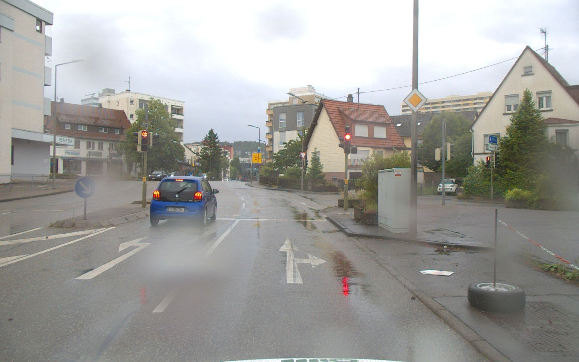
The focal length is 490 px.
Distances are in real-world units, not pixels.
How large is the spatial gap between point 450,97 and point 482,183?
87.8 feet

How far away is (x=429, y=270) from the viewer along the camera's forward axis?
303 inches

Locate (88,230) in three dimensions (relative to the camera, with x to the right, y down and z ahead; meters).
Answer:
(-5.49, 1.32, 13.00)

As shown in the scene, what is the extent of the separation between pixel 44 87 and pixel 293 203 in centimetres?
3119

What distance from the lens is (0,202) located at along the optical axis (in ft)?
76.4

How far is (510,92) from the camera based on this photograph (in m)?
37.8

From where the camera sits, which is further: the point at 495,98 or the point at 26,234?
the point at 495,98

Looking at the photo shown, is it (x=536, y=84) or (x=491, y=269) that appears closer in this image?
(x=491, y=269)

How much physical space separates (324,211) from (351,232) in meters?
8.40

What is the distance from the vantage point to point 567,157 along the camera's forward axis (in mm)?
35100

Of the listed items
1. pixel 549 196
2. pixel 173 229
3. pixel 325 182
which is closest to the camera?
pixel 173 229

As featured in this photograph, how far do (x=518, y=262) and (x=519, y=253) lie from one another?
0.47 metres

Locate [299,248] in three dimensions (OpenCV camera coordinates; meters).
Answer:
(0.11, 1.43, 10.36)

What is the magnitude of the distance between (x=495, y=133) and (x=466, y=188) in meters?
5.44

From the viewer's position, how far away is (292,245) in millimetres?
10616

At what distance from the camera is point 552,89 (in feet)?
118

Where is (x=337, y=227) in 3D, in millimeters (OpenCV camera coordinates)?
(1281, 1395, 14445)

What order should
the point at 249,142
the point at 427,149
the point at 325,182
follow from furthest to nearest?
1. the point at 249,142
2. the point at 427,149
3. the point at 325,182

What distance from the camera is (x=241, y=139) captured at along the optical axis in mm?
77347

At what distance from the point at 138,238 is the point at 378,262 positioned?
5.84 meters

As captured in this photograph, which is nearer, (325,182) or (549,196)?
(549,196)

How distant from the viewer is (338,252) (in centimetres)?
982

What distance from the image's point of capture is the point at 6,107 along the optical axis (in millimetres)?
38128
